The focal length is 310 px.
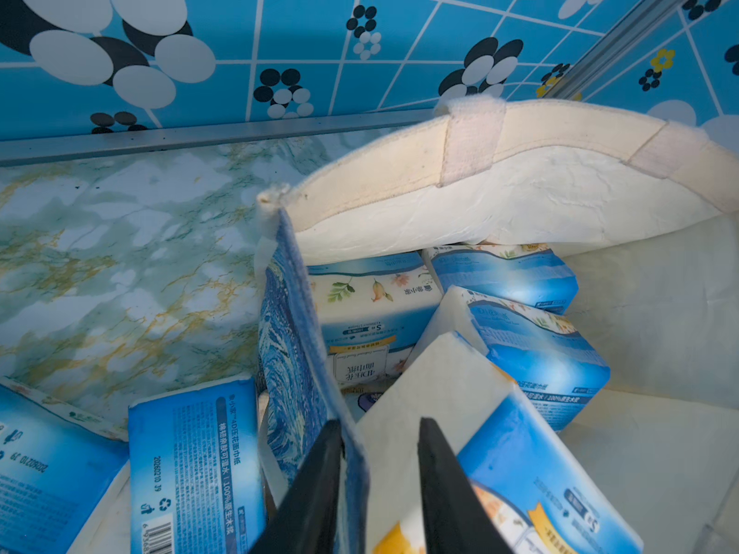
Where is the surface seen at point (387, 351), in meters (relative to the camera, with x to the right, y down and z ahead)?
(0.016, 0.059, 0.273)

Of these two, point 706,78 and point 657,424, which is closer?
point 657,424

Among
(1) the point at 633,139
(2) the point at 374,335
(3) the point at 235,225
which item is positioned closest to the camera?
(1) the point at 633,139

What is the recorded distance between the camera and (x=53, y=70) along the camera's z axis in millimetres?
278

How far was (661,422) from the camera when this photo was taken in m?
0.231

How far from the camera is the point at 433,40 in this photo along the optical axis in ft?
1.313

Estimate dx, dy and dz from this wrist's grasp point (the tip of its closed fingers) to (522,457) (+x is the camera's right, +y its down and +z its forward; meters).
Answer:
(0.065, 0.028, 0.041)

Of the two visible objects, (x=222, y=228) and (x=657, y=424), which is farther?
(x=222, y=228)

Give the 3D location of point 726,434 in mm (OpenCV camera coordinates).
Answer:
(230, 95, 202)

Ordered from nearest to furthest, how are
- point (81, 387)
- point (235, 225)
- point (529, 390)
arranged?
point (529, 390) → point (81, 387) → point (235, 225)

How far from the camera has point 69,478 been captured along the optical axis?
8.80 inches

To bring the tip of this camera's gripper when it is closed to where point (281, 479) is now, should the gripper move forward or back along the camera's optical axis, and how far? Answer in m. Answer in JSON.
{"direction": "back", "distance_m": 0.025}

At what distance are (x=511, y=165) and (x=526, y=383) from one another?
13.8 cm

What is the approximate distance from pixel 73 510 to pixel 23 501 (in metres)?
0.028

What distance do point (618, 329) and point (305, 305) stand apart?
306 millimetres

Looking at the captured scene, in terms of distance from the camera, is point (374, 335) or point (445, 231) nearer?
point (445, 231)

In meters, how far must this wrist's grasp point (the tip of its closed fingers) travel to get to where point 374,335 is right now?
0.158

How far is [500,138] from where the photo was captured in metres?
0.151

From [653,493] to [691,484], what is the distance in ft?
0.072

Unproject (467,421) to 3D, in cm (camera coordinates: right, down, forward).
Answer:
(4.5, 6.1, 14.4)

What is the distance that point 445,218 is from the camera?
19.7 centimetres

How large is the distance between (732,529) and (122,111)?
58.8 cm

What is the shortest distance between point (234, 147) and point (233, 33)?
115 millimetres

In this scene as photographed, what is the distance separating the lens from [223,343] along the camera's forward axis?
33.3cm

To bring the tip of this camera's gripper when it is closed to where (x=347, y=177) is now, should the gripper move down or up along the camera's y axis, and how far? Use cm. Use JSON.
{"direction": "up", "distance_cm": 8.3}

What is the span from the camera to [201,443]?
25.2 cm

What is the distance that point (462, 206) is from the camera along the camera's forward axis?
190mm
